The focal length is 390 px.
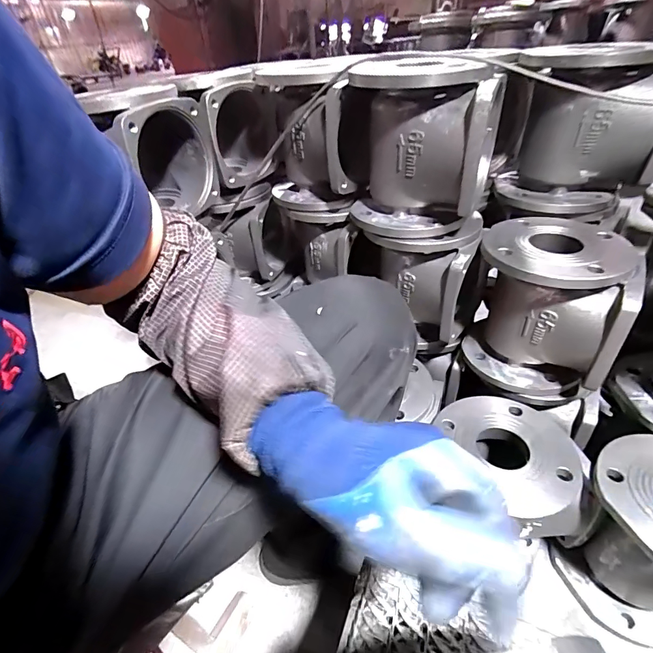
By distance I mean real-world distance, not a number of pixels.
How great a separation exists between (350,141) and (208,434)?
0.484 metres

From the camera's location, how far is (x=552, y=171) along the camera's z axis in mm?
601

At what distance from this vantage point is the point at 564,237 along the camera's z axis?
1.728 feet

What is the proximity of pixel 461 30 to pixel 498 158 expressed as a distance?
719 mm

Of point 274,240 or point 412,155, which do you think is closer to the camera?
point 412,155

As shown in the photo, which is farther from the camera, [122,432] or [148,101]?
[148,101]

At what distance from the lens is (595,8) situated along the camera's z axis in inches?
50.99

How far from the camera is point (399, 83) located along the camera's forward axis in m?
0.450

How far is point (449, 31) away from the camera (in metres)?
1.158

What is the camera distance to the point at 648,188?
56.4 centimetres

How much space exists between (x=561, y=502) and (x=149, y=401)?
1.522 feet

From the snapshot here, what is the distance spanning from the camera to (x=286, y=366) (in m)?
0.232

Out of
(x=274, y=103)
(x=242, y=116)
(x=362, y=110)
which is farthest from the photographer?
(x=242, y=116)

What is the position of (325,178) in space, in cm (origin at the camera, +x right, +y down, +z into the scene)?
(-0.2, -23.7, 63.4)

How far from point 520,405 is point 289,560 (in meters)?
0.396

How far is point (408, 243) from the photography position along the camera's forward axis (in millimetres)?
557

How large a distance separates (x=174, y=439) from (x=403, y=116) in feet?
1.467

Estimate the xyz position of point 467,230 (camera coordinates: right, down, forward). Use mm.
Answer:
(201, -136, 565)

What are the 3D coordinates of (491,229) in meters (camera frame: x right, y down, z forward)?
(0.244, -0.143, 0.590)

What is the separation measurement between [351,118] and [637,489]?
1.935ft

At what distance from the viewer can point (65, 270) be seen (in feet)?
0.689

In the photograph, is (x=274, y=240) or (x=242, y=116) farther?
(x=274, y=240)

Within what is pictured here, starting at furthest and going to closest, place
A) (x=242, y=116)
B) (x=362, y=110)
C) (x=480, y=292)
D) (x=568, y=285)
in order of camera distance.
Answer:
(x=480, y=292) → (x=242, y=116) → (x=362, y=110) → (x=568, y=285)
